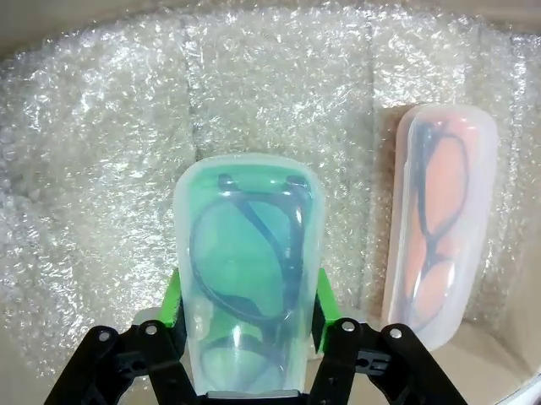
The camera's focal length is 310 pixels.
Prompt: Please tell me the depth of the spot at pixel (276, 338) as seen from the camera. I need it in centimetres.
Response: Maybe 12.6 cm.

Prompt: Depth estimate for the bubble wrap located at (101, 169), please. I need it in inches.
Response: The camera is 5.5 in from the bubble wrap located at (101, 169).

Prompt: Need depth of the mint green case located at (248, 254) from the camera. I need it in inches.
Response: It's roughly 4.8 in from the lens.

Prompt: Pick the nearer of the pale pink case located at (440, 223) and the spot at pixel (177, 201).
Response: The spot at pixel (177, 201) is closer.

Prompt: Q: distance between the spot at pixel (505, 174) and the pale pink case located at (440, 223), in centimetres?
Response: It comes to 6.7 cm.

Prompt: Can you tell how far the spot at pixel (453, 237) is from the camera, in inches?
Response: Roughly 6.2 in.

